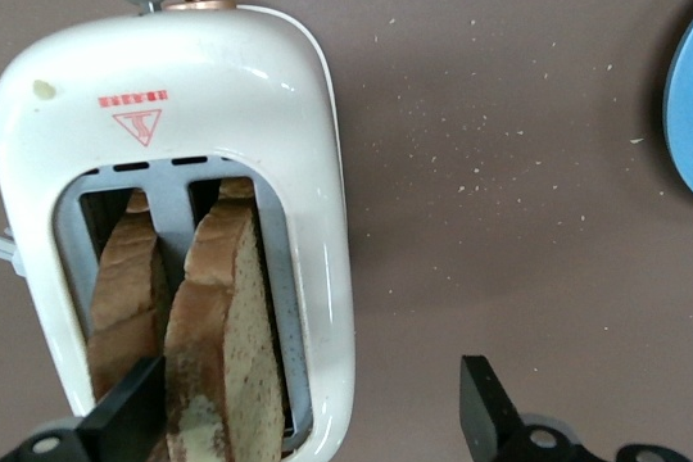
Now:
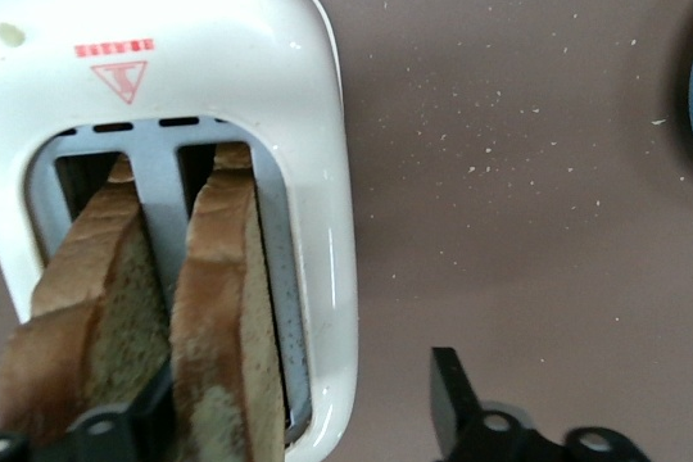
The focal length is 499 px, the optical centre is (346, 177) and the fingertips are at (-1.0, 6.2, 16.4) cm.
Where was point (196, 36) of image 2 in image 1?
[204, 87]
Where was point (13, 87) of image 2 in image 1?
[45, 135]
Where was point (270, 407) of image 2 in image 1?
[261, 416]
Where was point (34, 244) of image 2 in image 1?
[60, 271]
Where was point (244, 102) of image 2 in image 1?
[247, 142]
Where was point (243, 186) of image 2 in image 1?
[240, 216]
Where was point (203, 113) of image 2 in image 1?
[211, 153]
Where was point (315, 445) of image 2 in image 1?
[316, 452]
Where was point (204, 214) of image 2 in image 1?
[202, 242]
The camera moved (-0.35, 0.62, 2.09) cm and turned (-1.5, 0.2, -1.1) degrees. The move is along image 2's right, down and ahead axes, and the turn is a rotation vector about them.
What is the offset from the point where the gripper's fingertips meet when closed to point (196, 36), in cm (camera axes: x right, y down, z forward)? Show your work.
In image 1: (204, 87)
Lens distortion: small
With the camera's turn undone = (204, 87) rotated by (1.5, -0.2, 1.1) degrees = (203, 71)
Disparity in y = 71 - 36 = 35 px
Pixels from centre = 71 - 177 = -106 px
Depth = (focal length * move down - pixels from centre * move ahead) / disparity = (499 * 0.62 - (-106) * 2.09) / 35 = (309.38 - (-221.54)) / 35 = 530.92 / 35 = 15.2 cm
Right of the camera = (x - centre x) * depth / focal length = (196 - 346) * 15.2 / 499 = -4.6 cm
Down from the camera = (y - centre y) * depth / focal length = (36 - 177) * 15.2 / 499 = -4.3 cm
From the fingertips = (right, down, depth) - fingertips = (-4.6, -4.3, 15.2) - (-1.0, 6.2, 16.4) = (-3.6, -10.5, -1.2) cm
Is that point where the fingertips would close? no
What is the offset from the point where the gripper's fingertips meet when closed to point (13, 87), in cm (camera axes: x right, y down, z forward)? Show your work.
In image 1: (45, 135)
Lens distortion: small
With the camera's turn undone = (45, 135) rotated by (1.5, -0.2, 1.1) degrees = (43, 116)
Disparity in x = 43 - 13 = 30 px
Pixels from centre = 43 - 346 = -303 px
Depth = (focal length * move right - pixels from centre * move ahead) / disparity = (499 * (-0.35) - (-303) * 2.09) / 30 = (-174.65 - (-633.27)) / 30 = 458.62 / 30 = 15.3 cm
Right of the camera ~ -10.4 cm
Down from the camera ~ -2.8 cm
From the fingertips = (right, down, depth) - fingertips = (-10.4, -2.8, 15.3) - (-1.0, 6.2, 16.4) = (-9.4, -9.0, -1.1) cm
Is that point where the fingertips would close? no
